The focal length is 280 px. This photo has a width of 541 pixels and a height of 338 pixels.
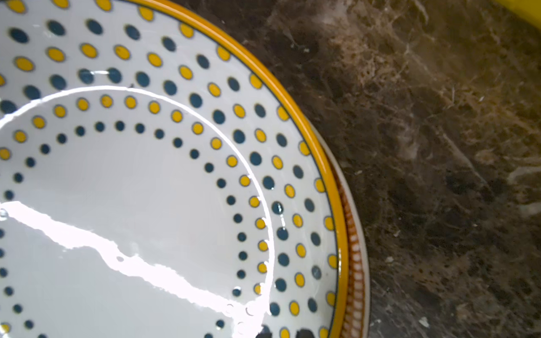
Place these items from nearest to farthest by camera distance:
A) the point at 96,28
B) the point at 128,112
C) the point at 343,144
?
1. the point at 96,28
2. the point at 128,112
3. the point at 343,144

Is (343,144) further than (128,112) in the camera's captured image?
Yes

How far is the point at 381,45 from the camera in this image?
0.520 feet

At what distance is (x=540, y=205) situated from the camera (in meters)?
0.130

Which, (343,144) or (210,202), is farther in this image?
(343,144)

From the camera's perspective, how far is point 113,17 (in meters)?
0.113

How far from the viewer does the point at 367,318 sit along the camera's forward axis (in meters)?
0.103

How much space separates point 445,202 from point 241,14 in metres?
0.158

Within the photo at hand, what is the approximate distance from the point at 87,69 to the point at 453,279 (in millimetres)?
195

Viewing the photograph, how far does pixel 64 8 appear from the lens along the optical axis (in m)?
0.111

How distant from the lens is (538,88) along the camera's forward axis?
0.443 feet

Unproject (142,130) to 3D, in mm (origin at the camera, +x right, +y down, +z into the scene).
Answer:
(-60, -16, 138)

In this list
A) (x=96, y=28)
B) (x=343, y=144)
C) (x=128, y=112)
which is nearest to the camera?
(x=96, y=28)

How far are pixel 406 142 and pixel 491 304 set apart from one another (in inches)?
3.39

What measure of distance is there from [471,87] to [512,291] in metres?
0.097

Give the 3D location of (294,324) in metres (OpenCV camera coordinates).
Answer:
(0.011, 0.067, 0.126)

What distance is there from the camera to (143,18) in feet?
0.368

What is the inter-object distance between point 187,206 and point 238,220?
0.026 metres

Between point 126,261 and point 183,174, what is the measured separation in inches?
1.96

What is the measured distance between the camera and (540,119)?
5.26 inches

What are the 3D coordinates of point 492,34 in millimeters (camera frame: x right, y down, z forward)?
(114, -64, 143)

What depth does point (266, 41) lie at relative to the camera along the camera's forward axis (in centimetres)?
17.8
